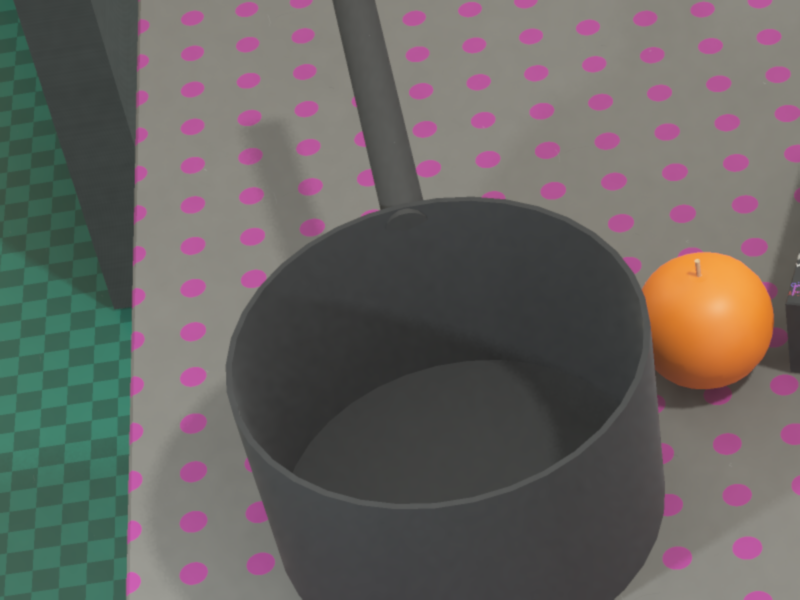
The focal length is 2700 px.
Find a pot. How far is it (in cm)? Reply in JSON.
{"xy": [448, 390], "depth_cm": 139.0}
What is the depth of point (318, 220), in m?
1.50
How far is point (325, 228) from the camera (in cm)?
149.7
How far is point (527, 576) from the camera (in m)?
1.23
